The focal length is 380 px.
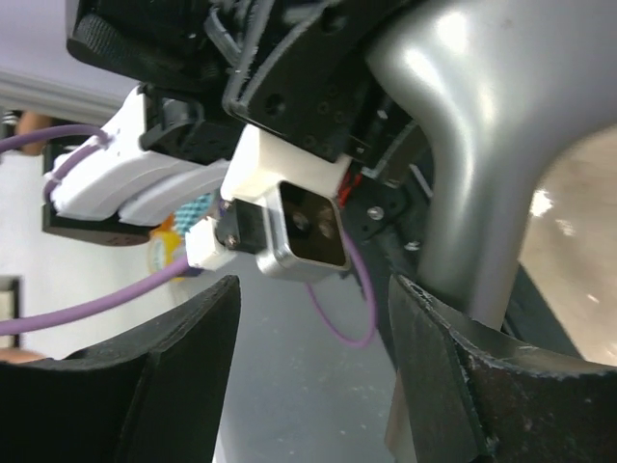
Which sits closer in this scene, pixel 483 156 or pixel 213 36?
pixel 483 156

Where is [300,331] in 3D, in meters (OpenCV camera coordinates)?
(-0.019, 0.115, 0.466)

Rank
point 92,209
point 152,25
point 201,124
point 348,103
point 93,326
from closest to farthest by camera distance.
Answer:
point 348,103
point 152,25
point 201,124
point 92,209
point 93,326

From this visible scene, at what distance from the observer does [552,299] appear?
0.875ft

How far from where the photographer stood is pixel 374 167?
0.176 metres

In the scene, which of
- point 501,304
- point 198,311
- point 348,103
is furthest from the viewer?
point 348,103

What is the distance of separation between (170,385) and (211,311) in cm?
3.1

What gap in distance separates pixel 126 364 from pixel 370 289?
12.83 inches

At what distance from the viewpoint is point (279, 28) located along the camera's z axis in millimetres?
124

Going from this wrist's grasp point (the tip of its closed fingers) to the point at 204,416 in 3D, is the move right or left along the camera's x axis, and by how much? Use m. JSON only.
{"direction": "left", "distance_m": 0.029}

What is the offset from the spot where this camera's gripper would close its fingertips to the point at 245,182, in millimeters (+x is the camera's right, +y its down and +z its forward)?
(-30, -42, 17)

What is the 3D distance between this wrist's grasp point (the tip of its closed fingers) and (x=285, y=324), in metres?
0.354

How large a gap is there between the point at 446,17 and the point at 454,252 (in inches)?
2.78

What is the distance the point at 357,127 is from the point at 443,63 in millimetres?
55

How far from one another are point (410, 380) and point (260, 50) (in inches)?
4.52

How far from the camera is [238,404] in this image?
571 mm

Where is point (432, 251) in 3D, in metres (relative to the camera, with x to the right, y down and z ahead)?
(0.040, 0.005, 0.129)

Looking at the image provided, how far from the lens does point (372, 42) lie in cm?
12.7

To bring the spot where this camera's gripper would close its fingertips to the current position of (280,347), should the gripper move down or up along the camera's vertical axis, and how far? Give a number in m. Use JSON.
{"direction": "down", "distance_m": 0.127}

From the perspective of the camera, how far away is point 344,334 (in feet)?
1.348

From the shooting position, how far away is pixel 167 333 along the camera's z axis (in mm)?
87

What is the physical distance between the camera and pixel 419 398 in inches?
4.03

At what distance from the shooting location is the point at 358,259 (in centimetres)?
38.6

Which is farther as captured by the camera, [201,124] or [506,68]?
[201,124]

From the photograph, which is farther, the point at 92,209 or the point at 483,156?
the point at 92,209

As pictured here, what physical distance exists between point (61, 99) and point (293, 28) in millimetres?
565

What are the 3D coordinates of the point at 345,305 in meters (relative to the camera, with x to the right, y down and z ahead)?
(0.032, 0.073, 0.410)
